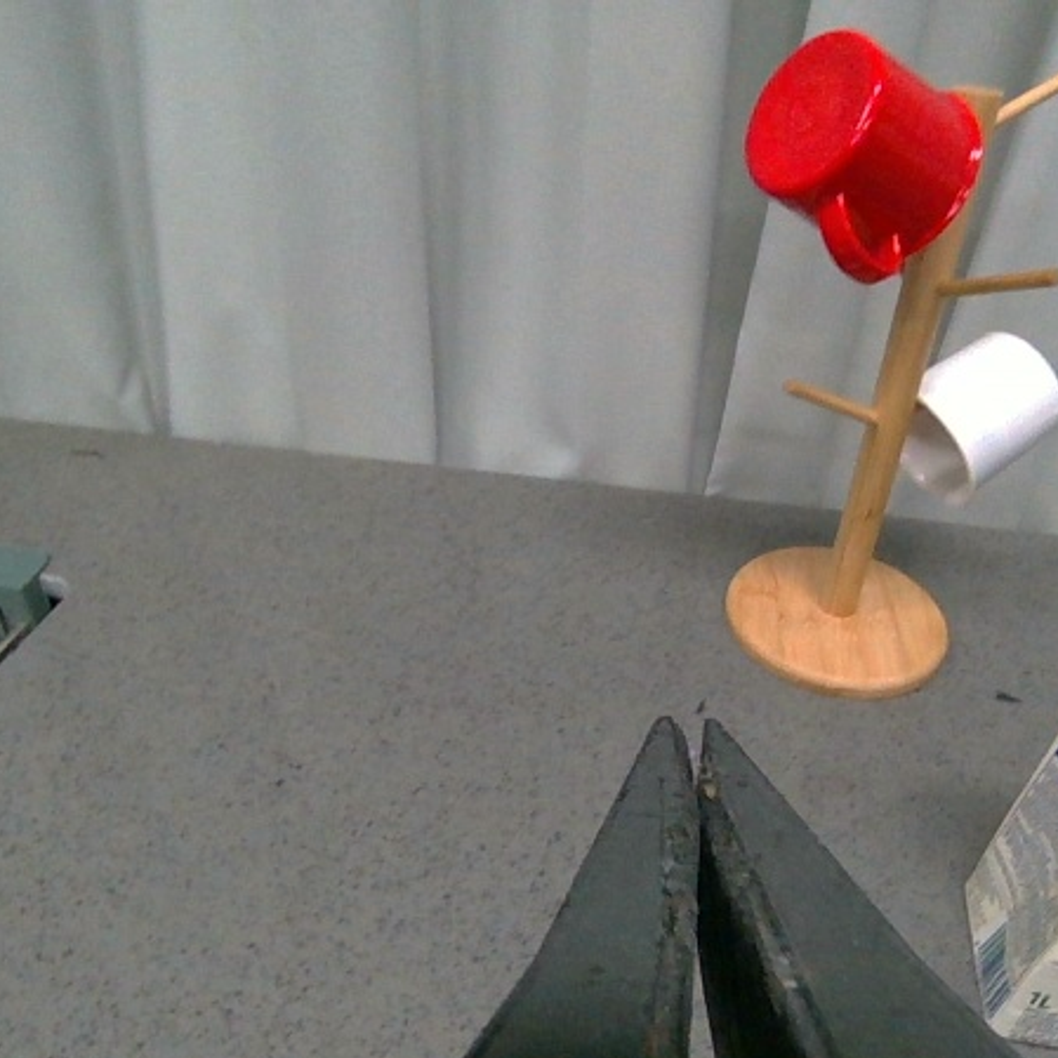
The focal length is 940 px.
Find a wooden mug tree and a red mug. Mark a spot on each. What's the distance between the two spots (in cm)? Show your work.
Wooden mug tree: at (856, 566), depth ≈ 53.5 cm
Red mug: at (865, 140), depth ≈ 34.9 cm
Difference across the image ≈ 16.4 cm
Depth difference = 53.5 − 34.9 = 18.6 cm
Distance = √(difference across the image² + depth difference²) = √(16.4² + 18.6²) = 24.8 cm
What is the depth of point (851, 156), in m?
0.352
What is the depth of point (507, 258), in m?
0.616
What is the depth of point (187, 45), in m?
0.555
